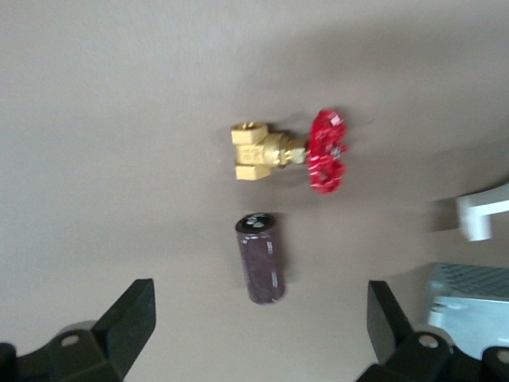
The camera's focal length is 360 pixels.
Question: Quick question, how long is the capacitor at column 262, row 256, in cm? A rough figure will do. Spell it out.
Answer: Seven centimetres.

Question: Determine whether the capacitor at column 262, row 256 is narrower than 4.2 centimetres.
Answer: Yes.

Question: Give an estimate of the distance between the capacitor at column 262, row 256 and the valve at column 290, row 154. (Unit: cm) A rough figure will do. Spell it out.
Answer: Eight centimetres.

